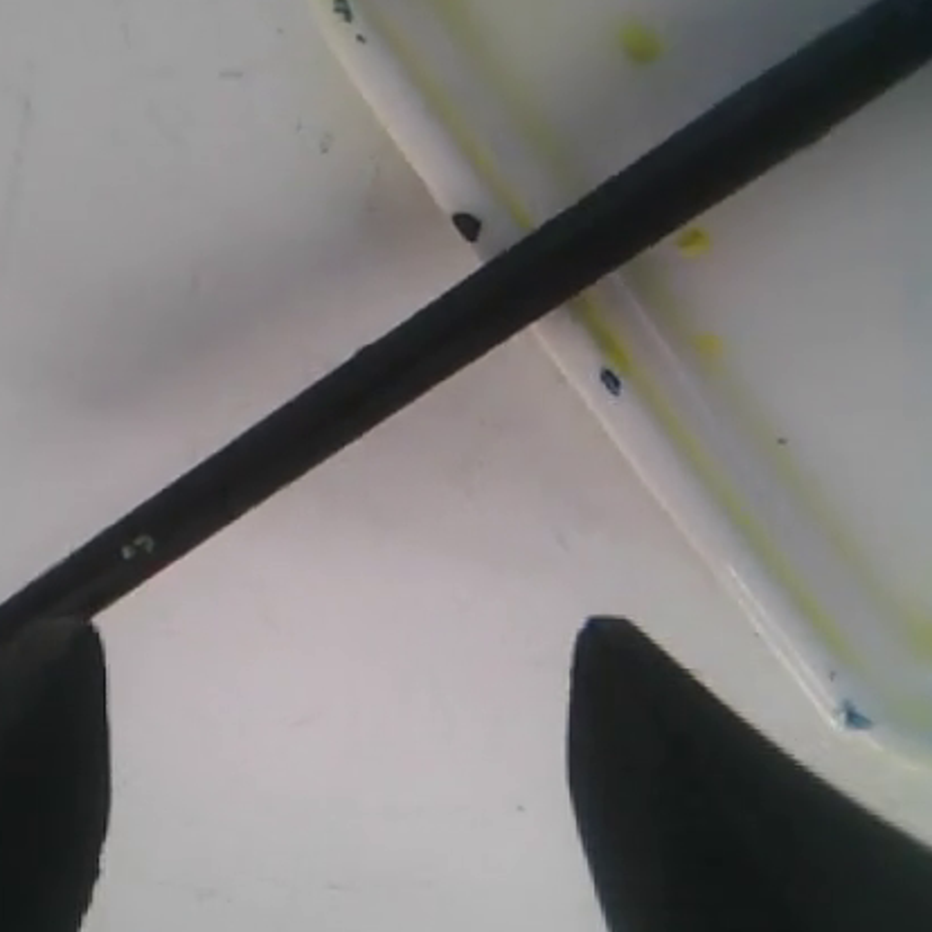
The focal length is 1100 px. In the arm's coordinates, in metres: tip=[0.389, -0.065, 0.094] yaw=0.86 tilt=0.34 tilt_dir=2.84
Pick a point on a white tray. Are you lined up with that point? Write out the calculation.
White tray: pixel (818, 368)
Going straight down, the gripper lands at: (391, 565)
Gap right in the picture ≈ 0.070 m
Gap up in the picture ≈ 0.035 m
Picture right, in the arm's axes = (cos(yaw), sin(yaw)) = (cos(0.86), sin(0.86)) = (0.652, 0.758)
Picture up, in the arm's axes = (-sin(yaw), cos(yaw)) = (-0.758, 0.652)
Move = gap right × picture right + gap up × picture up = 0.070 × (0.652, 0.758) + 0.035 × (-0.758, 0.652) = (0.019, 0.076) m
Goal = tip + move = (0.389, -0.065) + (0.019, 0.076) = (0.408, 0.011) m
Length of the move = √(0.019² + 0.076²) = 0.078 m
Lined up (within 0.02 m)? 0.078 ≥ 0.02, so no
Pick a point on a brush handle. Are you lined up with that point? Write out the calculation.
Brush handle: pixel (773, 115)
Going straight down, the gripper lands at: (391, 565)
Gap right in the picture ≈ 0.057 m
Gap up in the picture ≈ 0.073 m
Picture right, in the arm's axes = (cos(yaw), sin(yaw)) = (cos(0.86), sin(0.86)) = (0.652, 0.758)
Picture up, in the arm's axes = (-sin(yaw), cos(yaw)) = (-0.758, 0.652)
Move = gap right × picture right + gap up × picture up = 0.057 × (0.652, 0.758) + 0.073 × (-0.758, 0.652) = (-0.018, 0.091) m
Goal = tip + move = (0.389, -0.065) + (-0.018, 0.091) = (0.371, 0.026) m
Length of the move = √((-0.018)² + 0.091²) = 0.093 m
Lined up (within 0.02 m)? 0.093 ≥ 0.02, so no
